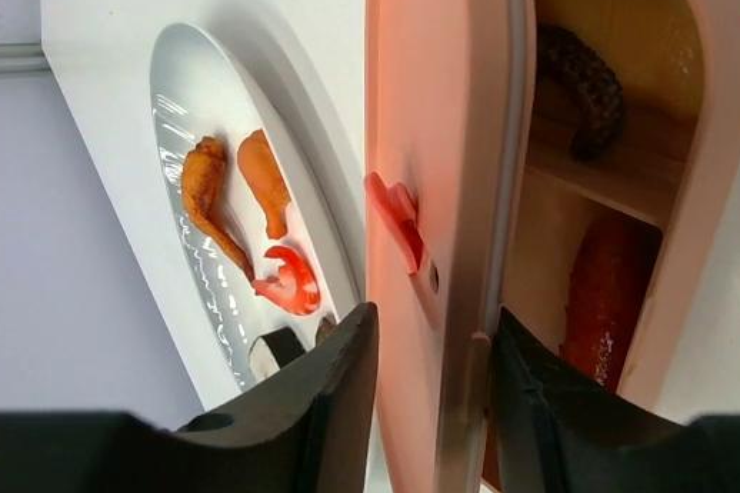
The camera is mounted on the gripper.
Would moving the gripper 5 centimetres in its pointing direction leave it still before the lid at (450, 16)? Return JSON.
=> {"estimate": false}
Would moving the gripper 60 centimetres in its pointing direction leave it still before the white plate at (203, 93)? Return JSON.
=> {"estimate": false}
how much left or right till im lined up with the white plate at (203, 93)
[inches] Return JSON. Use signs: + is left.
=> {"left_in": 6}
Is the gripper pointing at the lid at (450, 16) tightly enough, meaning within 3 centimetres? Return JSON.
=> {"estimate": false}
